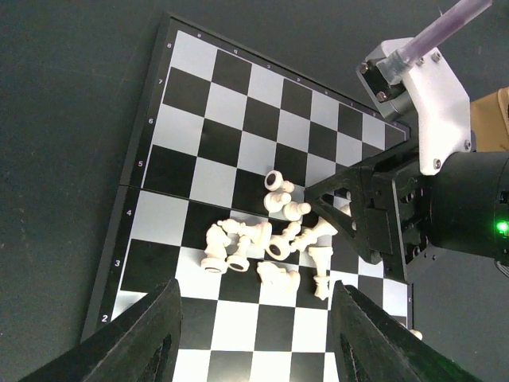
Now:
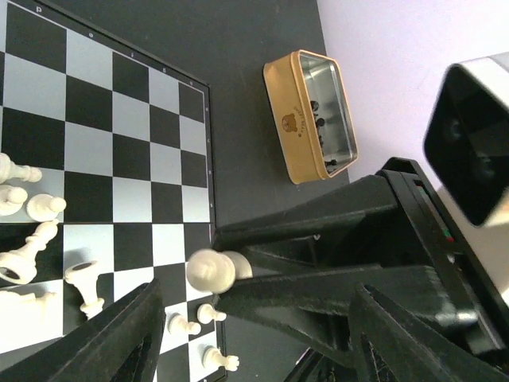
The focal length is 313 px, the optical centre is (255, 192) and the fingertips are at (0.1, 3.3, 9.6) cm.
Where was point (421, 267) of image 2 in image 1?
out of view
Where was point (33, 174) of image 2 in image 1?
[290, 186]
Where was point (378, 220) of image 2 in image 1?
out of view
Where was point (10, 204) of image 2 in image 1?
[280, 203]
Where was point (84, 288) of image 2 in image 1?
[319, 262]
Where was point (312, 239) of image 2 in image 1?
out of view
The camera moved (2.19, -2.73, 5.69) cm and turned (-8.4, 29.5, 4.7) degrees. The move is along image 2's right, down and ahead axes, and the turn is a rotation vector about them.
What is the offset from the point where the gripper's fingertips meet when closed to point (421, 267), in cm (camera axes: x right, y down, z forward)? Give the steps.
In image 1: out of view, so can't triangulate
Estimated depth ≈ 11.1 cm
Right of the camera = (x - centre x) * depth / focal length = (421 - 255) * 11.1 / 313 = 5.9 cm
Down from the camera = (y - centre y) * depth / focal length = (267 - 192) * 11.1 / 313 = 2.7 cm
Offset = (right, down, depth) - fingertips = (5.9, 2.7, 11.1) - (0.1, 3.3, 9.6) = (5.8, -0.6, 1.5) cm
Would the fingertips close on that exact spot? no
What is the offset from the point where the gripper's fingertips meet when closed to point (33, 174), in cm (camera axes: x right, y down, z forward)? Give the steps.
In image 1: (290, 186)
Lens distortion: small
With the camera's turn undone = (290, 186) rotated by (8.4, -29.5, -4.7) degrees = (118, 140)
Disparity in x = 118 - 33 = 85 px
Pixels from centre = 118 - 255 = -137 px
Depth = (focal length * move right - pixels from centre * move ahead) / disparity = (313 * 2.19 - (-137) * 5.69) / 85 = (685.47 - (-779.53)) / 85 = 1465 / 85 = 17.2 cm
Right of the camera ≈ -12.4 cm
Down from the camera ≈ -1.0 cm
Offset = (right, down, depth) - fingertips = (-12.4, -1.0, 17.2) - (0.1, 3.3, 9.6) = (-12.5, -4.3, 7.6) cm
Would the fingertips close on that exact spot? no
